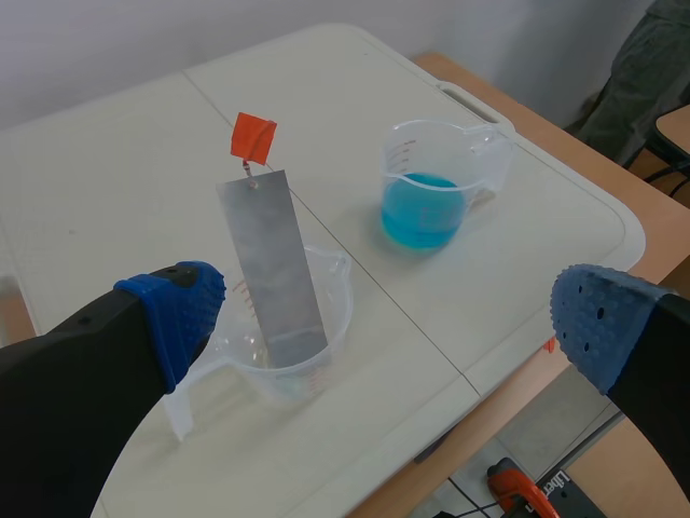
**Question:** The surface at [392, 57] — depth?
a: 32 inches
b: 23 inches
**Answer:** b

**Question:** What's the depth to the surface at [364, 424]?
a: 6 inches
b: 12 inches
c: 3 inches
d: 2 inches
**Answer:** b

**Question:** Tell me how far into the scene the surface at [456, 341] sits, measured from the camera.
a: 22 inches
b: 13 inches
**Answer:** b

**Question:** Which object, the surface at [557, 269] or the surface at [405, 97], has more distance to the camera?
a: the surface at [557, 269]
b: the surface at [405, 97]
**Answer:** b

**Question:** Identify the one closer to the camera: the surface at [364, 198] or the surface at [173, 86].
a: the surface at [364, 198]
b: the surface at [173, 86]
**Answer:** a

